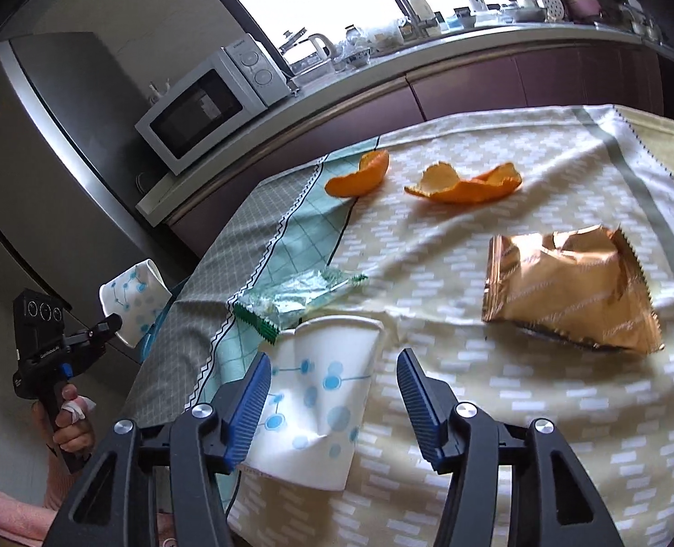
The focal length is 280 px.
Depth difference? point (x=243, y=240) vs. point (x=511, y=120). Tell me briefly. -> The depth of point (x=243, y=240) exceeds that of point (x=511, y=120) by 10.6 centimeters.
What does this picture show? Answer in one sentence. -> A kitchen table with a patterned cloth holds a crumpled paper cup, two wrappers and pieces of orange peel, with open gripper jaws in front and another hand-held gripper at the left.
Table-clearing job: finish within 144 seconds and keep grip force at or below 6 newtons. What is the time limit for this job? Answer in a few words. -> 144 seconds
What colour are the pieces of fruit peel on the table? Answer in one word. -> Orange
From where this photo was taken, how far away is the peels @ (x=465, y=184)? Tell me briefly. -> The depth of the peels @ (x=465, y=184) is 19.2 centimeters.
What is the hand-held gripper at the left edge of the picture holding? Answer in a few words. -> A dotted paper cup
